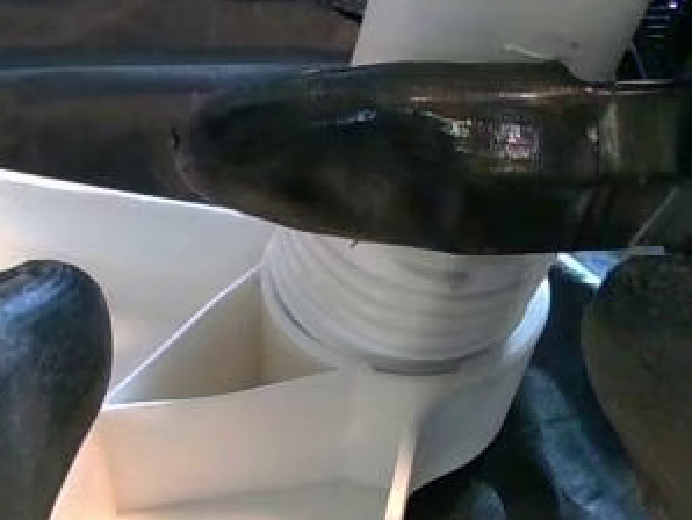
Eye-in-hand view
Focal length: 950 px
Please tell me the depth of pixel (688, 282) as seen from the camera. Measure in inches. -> The depth is 3.5 in.
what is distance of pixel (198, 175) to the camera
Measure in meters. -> The camera is 0.122 m from pixel (198, 175).
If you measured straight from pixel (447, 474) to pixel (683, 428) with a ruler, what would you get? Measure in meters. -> 0.101 m or so.
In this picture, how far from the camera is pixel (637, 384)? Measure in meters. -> The depth is 0.094 m.
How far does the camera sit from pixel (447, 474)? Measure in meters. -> That's 0.183 m.
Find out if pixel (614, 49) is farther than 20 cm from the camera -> no
